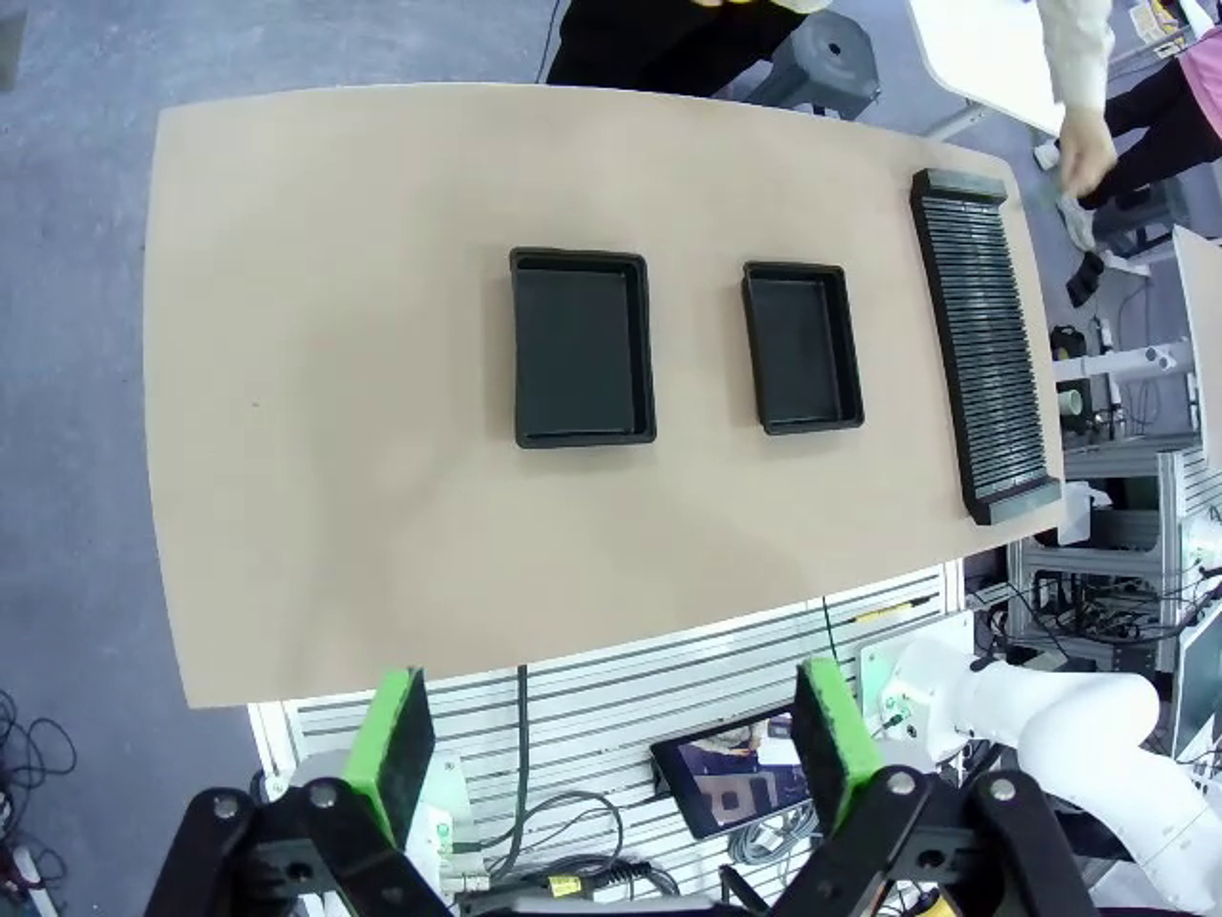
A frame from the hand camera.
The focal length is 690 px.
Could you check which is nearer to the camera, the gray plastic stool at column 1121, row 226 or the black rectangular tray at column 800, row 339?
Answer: The black rectangular tray
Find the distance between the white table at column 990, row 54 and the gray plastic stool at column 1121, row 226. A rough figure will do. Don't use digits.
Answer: Two thousand forty-five millimetres
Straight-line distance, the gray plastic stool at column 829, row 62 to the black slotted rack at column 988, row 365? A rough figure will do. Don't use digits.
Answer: One thousand millimetres
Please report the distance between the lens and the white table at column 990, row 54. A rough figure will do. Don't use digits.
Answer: Nine hundred forty-six millimetres
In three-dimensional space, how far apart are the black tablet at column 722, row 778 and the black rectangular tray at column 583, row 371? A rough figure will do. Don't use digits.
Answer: Five hundred twenty-four millimetres
